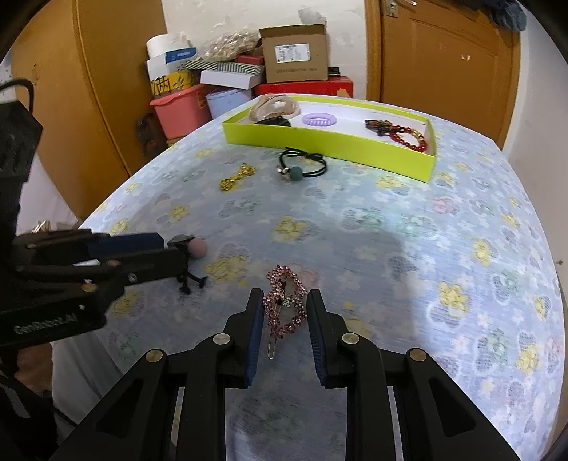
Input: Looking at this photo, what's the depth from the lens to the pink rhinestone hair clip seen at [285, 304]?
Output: 0.132 metres
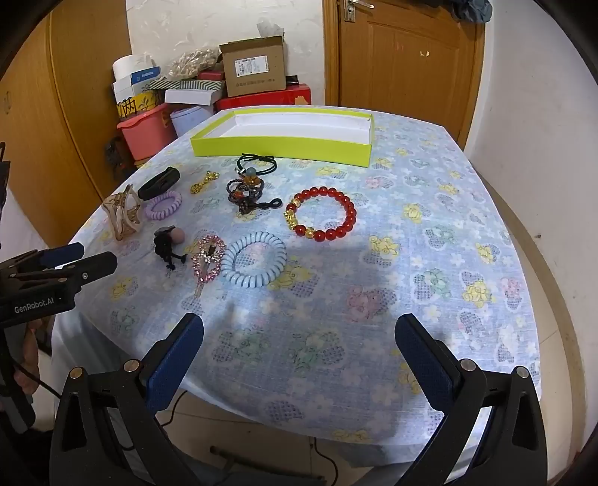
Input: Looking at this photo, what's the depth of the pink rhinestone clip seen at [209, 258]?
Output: 0.182 metres
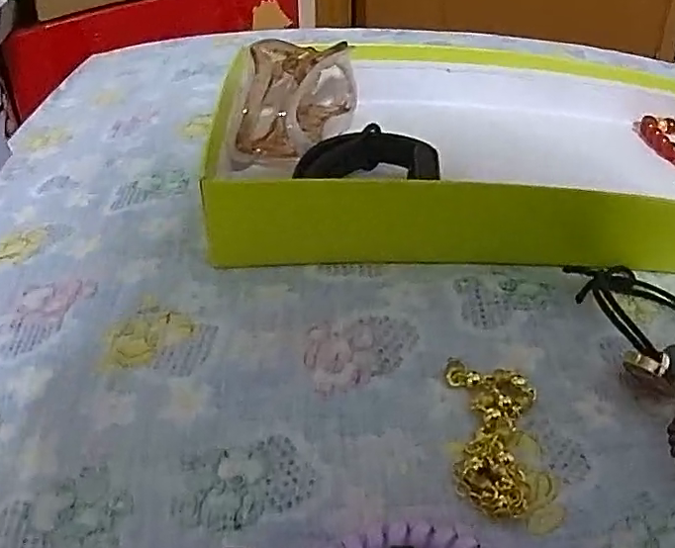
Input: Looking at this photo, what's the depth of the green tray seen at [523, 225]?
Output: 0.197 metres
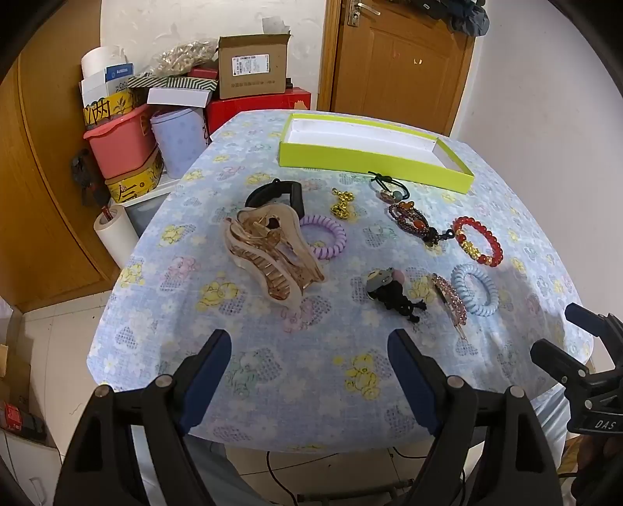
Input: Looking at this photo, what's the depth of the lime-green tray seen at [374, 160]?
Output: 0.270 metres
